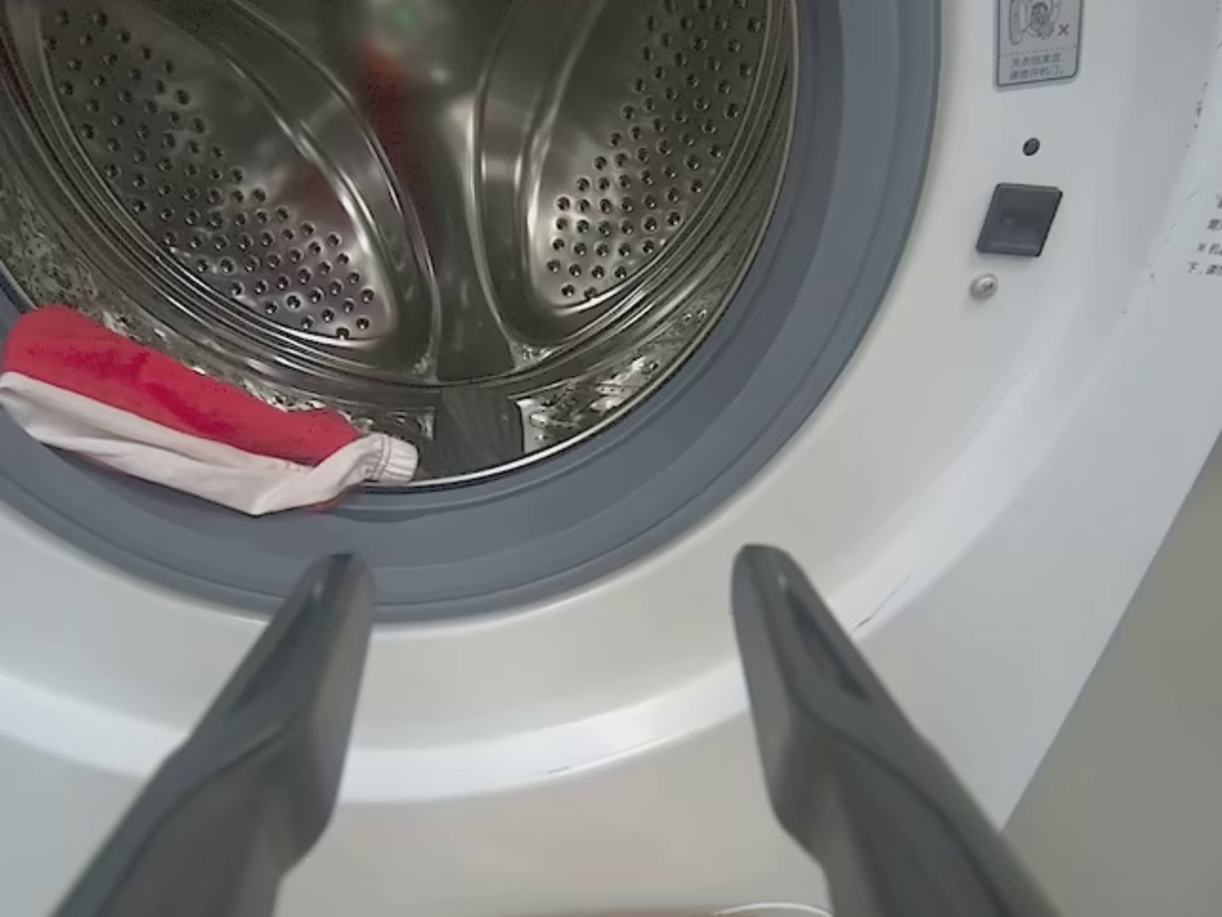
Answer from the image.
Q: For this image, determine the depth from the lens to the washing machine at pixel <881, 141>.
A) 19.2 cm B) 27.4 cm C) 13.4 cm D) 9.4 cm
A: B)
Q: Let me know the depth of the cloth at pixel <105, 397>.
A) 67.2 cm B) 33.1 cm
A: B)
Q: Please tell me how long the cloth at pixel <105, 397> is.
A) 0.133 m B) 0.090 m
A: A)
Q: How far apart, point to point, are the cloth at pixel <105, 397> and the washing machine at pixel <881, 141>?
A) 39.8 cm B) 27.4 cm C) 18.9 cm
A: B)
